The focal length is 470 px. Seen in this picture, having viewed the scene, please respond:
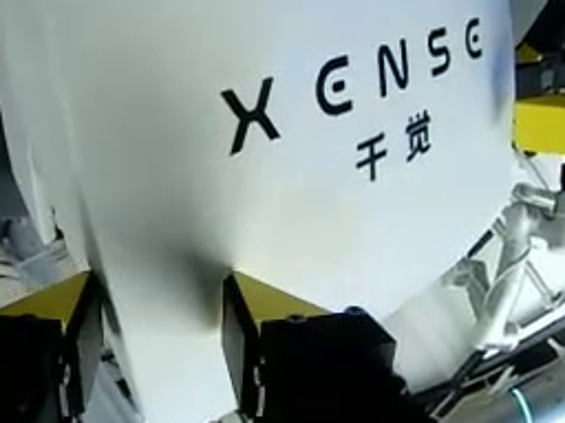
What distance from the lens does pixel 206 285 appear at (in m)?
0.110

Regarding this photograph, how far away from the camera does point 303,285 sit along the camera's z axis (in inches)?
5.20

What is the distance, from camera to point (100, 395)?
2.769ft

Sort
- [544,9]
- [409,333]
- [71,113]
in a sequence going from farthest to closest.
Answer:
[409,333] → [544,9] → [71,113]

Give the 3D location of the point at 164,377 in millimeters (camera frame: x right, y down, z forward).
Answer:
(-28, 44, 114)

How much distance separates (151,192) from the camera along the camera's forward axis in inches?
3.59

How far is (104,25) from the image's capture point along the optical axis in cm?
7.3

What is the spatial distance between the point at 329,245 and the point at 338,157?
0.026 m

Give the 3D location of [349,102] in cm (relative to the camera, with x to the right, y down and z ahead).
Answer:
(1.8, -2.7, 11.7)

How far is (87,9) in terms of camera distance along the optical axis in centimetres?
7.0

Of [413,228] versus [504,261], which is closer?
[413,228]

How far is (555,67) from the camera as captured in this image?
0.196 m

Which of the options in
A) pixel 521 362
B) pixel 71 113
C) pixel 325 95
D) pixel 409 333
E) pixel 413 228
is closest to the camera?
pixel 71 113

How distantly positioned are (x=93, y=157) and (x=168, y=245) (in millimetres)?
27

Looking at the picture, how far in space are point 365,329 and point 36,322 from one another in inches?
2.42

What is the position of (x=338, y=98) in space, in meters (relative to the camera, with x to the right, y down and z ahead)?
(0.015, -0.028, 0.114)

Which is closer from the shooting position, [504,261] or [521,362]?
[504,261]

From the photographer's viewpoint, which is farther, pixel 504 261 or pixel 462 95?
pixel 504 261

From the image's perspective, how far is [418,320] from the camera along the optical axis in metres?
5.436

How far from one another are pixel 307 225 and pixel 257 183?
0.075ft

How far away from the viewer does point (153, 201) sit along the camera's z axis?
3.64 inches

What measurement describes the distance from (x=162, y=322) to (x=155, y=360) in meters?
0.012

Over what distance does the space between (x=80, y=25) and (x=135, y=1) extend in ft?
0.038
